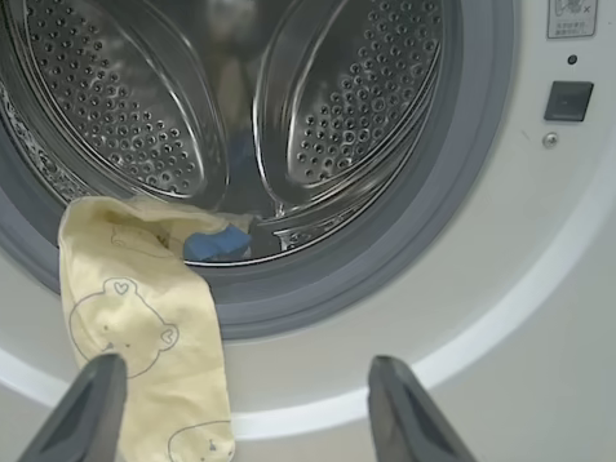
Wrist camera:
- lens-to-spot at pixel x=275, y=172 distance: 43.3cm
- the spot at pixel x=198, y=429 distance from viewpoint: 42.9cm
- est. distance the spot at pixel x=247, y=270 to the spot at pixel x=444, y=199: 14.1cm
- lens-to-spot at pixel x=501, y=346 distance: 41.6cm
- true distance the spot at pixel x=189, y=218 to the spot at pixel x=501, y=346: 22.5cm
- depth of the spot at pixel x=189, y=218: 44.3cm
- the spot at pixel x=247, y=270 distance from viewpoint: 44.0cm
